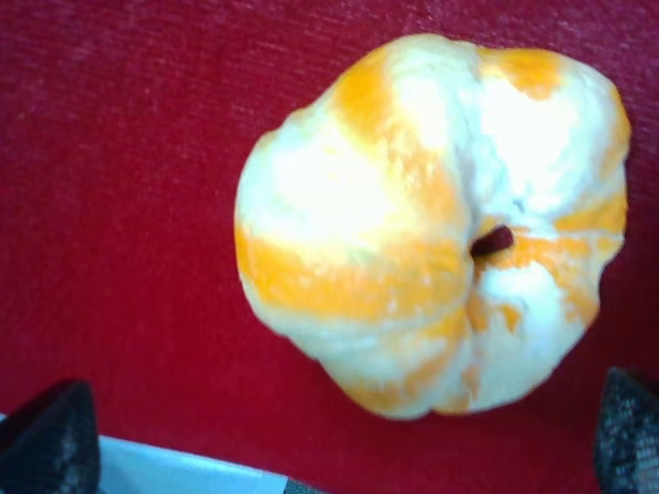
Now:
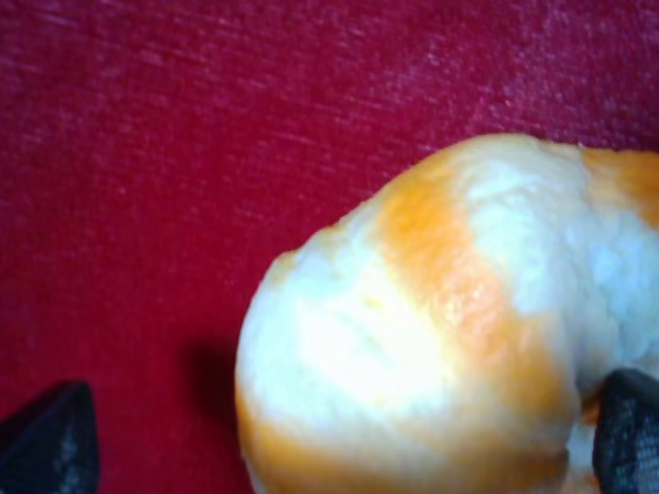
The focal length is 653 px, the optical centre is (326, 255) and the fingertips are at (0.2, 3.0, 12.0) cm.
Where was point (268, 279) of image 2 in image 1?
[256, 147]
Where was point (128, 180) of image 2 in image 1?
[151, 83]
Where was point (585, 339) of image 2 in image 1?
[472, 168]
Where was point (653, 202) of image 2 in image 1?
[521, 74]
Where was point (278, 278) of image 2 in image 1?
[264, 144]
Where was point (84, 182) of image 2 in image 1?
[118, 84]
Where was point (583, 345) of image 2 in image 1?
[471, 172]
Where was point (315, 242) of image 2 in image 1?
[290, 118]
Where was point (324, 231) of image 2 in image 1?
[296, 111]
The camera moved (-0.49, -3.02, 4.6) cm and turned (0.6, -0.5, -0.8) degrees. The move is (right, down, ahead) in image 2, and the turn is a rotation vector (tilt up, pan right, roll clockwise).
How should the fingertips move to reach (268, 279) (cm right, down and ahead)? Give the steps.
In image 1: (256, 147)
Lens distortion: small
With the camera's turn undone = (256, 147) rotated by (-0.6, 0.5, 0.8) degrees = (263, 153)
Disparity in y = 153 − 279 = -126 px
Pixels from centre = 153 − 255 = -102 px
Depth = (focal length × move down − pixels from centre × move ahead) ÷ disparity = (653 × (-3.02) − (-102) × 4.6) ÷ (-126) = (-1972.06 − (-469.2)) ÷ (-126) = -1502.86 ÷ (-126) = 11.9 cm
Right of the camera = (x − centre x) × depth ÷ focal length = (268 − 326) × 11.9 ÷ 653 = -1.1 cm
Down from the camera = (y − centre y) × depth ÷ focal length = (279 − 255) × 11.9 ÷ 653 = 0.4 cm
From the fingertips = (right, down, depth) − fingertips = (-1.1, 0.4, 11.9) − (0.2, 3.0, 12.0) = (-1.3, -2.6, -0.1) cm
Between the fingers? no
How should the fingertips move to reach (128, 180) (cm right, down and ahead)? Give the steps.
In image 1: (151, 83)
Lens distortion: small
With the camera's turn undone = (151, 83) rotated by (-0.6, 0.5, 0.8) degrees = (160, 88)
Disparity in y = 88 − 180 = -92 px
Pixels from centre = 88 − 255 = -167 px
Depth = (focal length × move down − pixels from centre × move ahead) ÷ disparity = (653 × (-3.02) − (-167) × 4.6) ÷ (-92) = (-1972.06 − (-768.2)) ÷ (-92) = -1203.86 ÷ (-92) = 13.1 cm
Right of the camera = (x − centre x) × depth ÷ focal length = (128 − 326) × 13.1 ÷ 653 = -4.0 cm
Down from the camera = (y − centre y) × depth ÷ focal length = (180 − 255) × 13.1 ÷ 653 = -1.5 cm
From the fingertips = (right, down, depth) − fingertips = (-4.0, -1.5, 13.1) − (0.2, 3.0, 12.0) = (-4.2, -4.5, 1.1) cm
Between the fingers? no
